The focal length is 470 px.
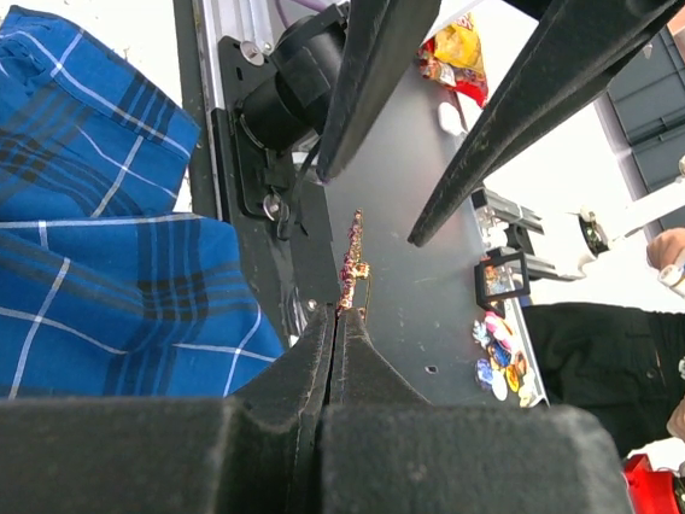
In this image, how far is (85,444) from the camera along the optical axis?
33 millimetres

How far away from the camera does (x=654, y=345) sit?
1.008m

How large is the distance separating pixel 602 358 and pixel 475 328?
499mm

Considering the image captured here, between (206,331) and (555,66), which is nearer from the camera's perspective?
(555,66)

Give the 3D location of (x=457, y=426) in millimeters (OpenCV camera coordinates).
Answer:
(8, 12, 33)

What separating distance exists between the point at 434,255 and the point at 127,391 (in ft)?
1.524

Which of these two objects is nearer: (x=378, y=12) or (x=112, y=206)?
(x=378, y=12)

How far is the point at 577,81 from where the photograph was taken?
0.313 feet

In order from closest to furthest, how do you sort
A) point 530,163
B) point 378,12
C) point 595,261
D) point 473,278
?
point 378,12
point 473,278
point 595,261
point 530,163

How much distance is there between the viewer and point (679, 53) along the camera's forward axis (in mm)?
1844

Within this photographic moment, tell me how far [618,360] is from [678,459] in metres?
0.229

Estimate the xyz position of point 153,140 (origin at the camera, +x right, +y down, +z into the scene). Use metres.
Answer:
(-0.146, -0.090, 0.370)

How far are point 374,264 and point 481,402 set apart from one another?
25.0cm

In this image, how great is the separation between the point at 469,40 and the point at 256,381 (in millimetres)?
905

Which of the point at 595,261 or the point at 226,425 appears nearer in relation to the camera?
the point at 226,425

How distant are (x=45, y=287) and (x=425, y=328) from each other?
0.435 meters

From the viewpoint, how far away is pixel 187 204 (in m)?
0.387

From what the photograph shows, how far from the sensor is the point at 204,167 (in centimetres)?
42.1

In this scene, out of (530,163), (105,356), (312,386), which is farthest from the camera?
(530,163)

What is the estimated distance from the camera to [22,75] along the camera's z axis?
309 millimetres

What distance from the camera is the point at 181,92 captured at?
1.399ft

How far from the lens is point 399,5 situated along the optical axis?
106 mm

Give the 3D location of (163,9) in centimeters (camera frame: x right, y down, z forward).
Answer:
(-16.7, -23.1, 44.3)
